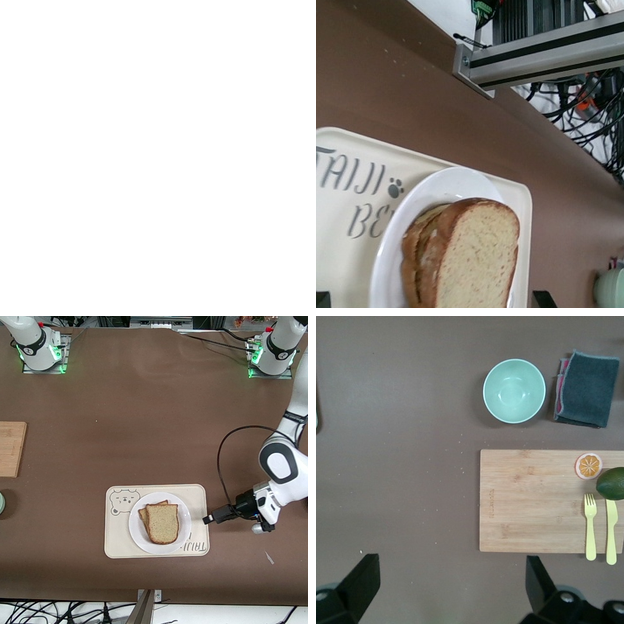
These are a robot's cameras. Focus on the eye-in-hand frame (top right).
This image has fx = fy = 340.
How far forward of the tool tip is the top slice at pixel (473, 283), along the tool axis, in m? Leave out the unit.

0.141

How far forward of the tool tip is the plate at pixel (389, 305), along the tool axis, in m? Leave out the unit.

0.143

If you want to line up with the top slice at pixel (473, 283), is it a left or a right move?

right

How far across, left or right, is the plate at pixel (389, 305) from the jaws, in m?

left by 0.050

